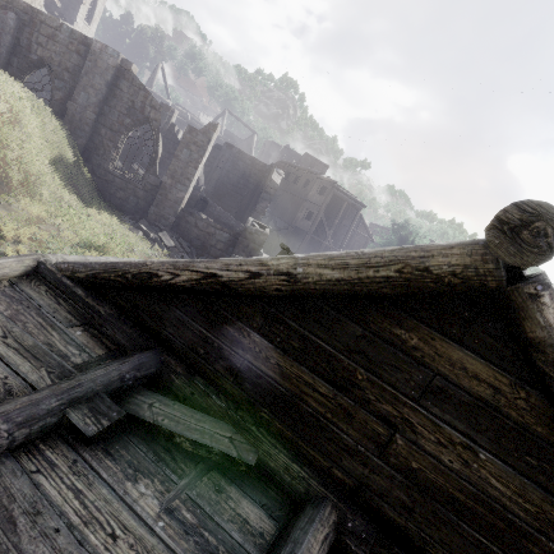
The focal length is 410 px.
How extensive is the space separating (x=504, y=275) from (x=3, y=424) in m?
3.68

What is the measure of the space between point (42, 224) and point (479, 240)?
1419cm

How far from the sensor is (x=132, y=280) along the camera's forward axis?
443 cm

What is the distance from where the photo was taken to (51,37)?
19049 mm

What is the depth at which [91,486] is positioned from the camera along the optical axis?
2.88 m

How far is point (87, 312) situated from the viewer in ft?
15.2

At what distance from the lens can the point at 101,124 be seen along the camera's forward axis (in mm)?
19998

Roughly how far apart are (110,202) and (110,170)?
158cm

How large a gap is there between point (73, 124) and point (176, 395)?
19.7m

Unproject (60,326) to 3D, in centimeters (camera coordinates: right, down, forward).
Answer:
(-237, 54, 437)

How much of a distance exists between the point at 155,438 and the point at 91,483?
709 millimetres

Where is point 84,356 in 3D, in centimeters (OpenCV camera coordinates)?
(-198, 82, 410)

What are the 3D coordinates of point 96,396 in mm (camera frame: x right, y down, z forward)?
(-1594, 1053, 3498)

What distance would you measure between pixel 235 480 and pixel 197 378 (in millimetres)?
1108

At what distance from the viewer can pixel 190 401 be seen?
13.4 feet

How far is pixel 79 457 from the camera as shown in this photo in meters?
3.05

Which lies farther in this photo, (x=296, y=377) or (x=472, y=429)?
(x=296, y=377)

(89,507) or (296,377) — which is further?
(296,377)

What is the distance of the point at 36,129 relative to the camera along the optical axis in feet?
48.2

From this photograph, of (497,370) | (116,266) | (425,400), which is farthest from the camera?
(116,266)

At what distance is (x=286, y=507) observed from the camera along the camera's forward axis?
3524 mm

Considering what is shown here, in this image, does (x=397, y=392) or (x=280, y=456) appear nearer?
(x=397, y=392)

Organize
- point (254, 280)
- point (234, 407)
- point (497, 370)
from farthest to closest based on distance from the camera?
point (234, 407), point (254, 280), point (497, 370)
